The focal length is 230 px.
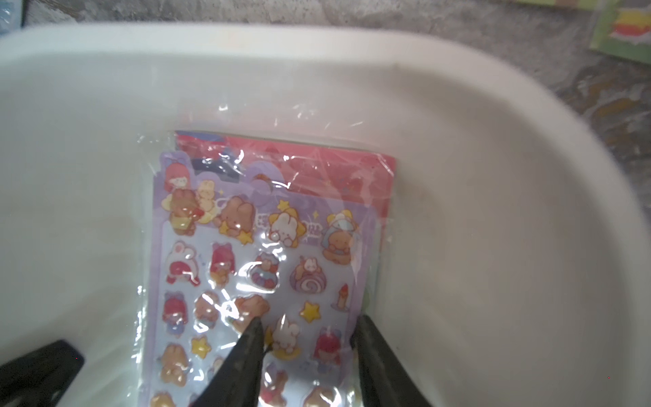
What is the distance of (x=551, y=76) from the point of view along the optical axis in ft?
0.30

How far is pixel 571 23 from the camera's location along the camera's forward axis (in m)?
0.09

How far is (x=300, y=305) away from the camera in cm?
9.8

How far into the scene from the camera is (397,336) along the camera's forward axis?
0.11 metres

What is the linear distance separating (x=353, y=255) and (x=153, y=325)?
93mm

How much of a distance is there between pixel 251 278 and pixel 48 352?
0.07m

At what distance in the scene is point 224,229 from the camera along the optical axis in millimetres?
98

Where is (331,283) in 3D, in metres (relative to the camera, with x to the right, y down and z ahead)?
(0.008, 0.033, 0.098)

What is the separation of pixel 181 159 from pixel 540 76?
0.500 feet

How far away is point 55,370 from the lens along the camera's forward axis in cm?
8.0

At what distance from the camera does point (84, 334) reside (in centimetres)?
9.1

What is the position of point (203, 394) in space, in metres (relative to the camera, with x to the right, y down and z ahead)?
(-0.029, 0.048, 0.060)

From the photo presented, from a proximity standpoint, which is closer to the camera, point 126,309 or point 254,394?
point 254,394

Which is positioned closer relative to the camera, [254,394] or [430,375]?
[254,394]

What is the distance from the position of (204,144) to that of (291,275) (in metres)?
0.06

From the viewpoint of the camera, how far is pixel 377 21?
0.10m

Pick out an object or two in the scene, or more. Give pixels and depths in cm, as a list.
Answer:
- purple sheet [261,247]: 9.8 cm
